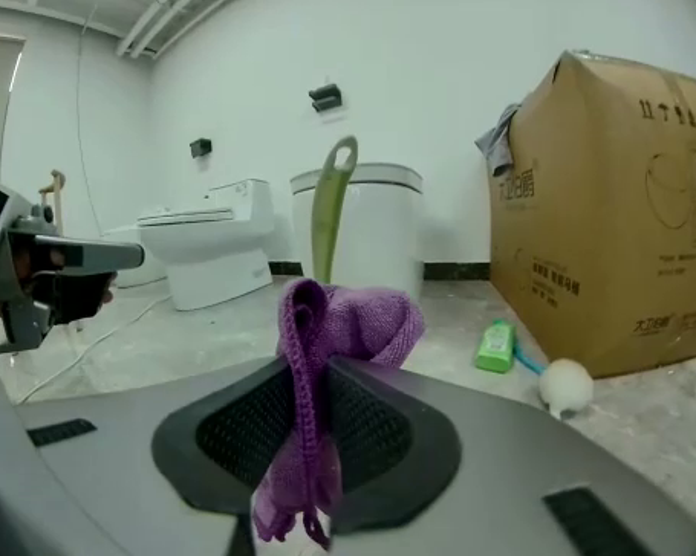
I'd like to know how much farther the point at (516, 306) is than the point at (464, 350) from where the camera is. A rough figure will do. It's 156mm deeper.
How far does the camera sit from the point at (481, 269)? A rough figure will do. It's about 1129mm away.
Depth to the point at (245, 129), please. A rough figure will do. I'd estimate 1327mm.
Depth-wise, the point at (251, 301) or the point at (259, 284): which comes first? The point at (251, 301) is closest.
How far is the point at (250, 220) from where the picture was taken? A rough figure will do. About 1086mm.
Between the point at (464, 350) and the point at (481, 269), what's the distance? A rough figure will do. Estimated: 691mm.
